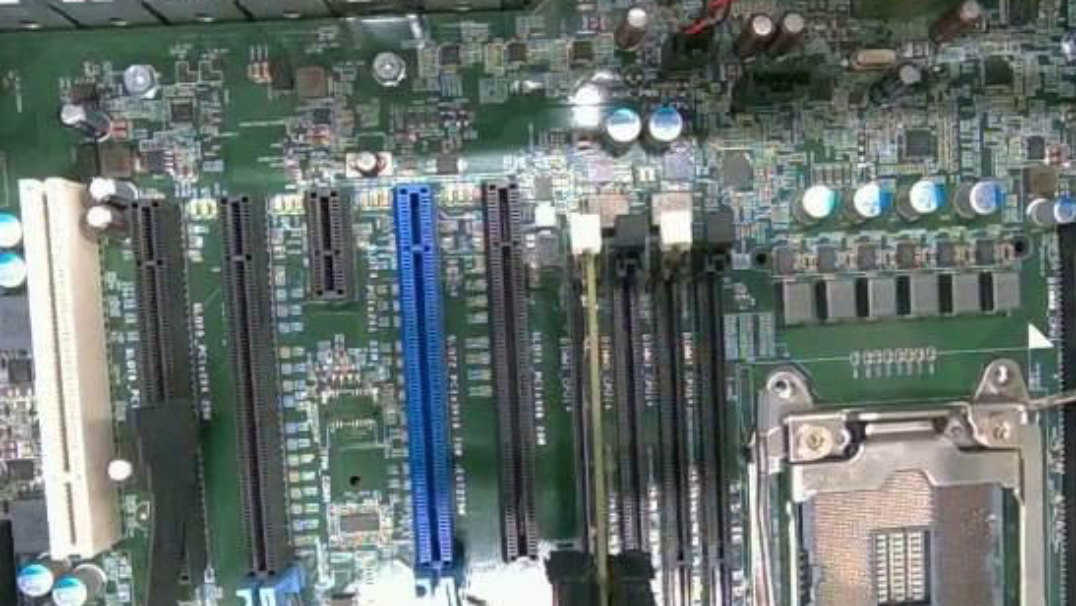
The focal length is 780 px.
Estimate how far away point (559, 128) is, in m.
0.188
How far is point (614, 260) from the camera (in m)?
0.182
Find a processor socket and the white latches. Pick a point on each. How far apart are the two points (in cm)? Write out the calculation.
Processor socket: pixel (896, 549), depth ≈ 19.4 cm
White latches: pixel (585, 231), depth ≈ 17.2 cm
Gap across the image ≈ 11.0 cm
Depth gap = 19.4 − 17.2 = 2.2 cm
Straight-line distance = √(gap across the image² + depth gap²) = √(11.0² + 2.2²) = 11.2 cm
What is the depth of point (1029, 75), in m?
0.193
